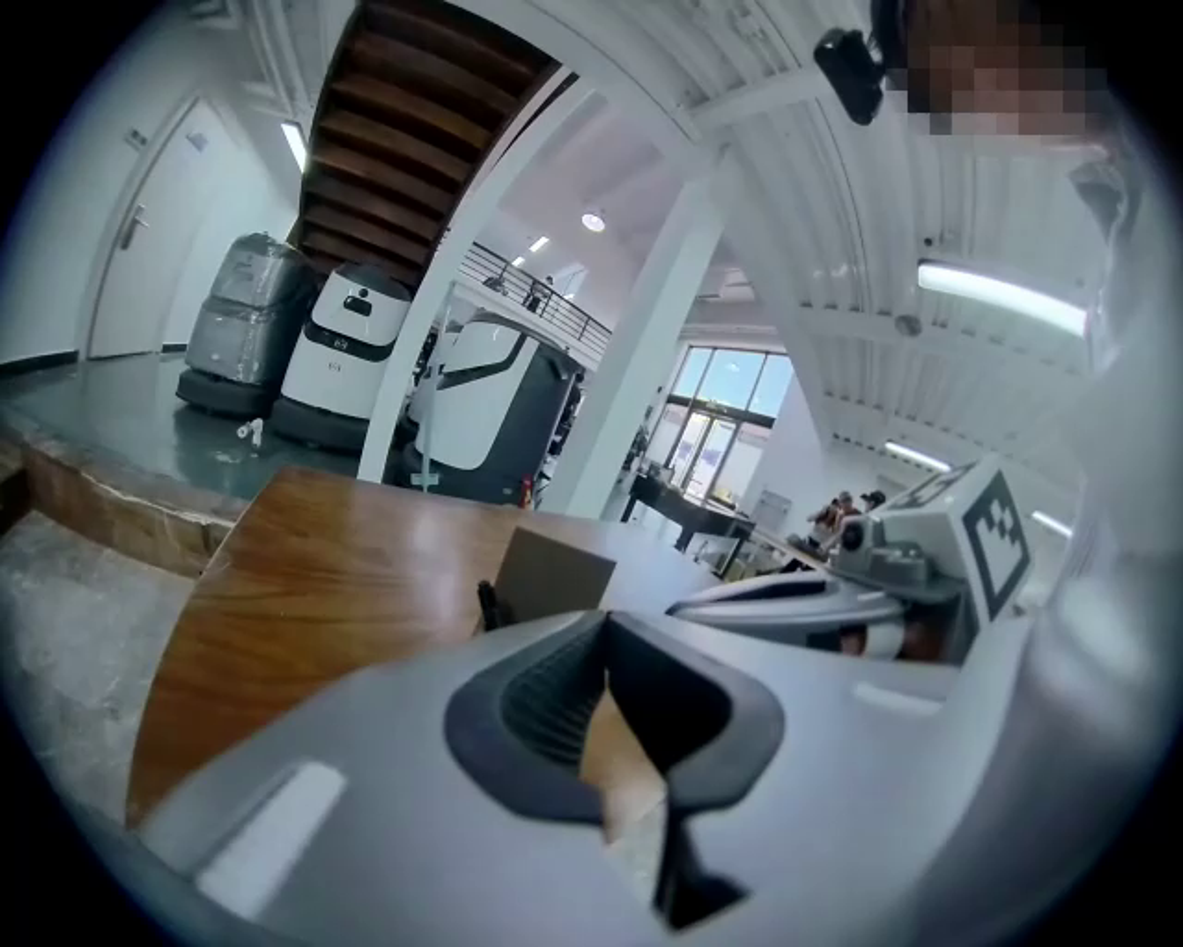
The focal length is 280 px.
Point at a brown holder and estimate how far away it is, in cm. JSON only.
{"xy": [553, 576], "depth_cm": 19.8}
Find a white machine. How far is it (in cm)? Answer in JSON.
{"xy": [352, 363], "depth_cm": 116.9}
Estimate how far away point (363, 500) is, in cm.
37.9
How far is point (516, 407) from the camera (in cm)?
136.5
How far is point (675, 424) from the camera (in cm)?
739.0
